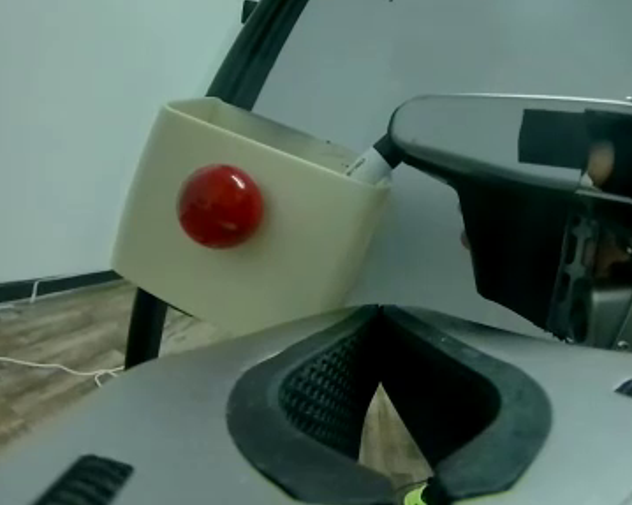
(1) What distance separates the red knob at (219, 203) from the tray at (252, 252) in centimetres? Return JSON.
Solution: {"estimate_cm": 2.8}
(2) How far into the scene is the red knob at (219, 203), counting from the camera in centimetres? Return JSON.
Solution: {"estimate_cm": 9.0}
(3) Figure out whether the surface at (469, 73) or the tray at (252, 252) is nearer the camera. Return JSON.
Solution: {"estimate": "tray at (252, 252)"}
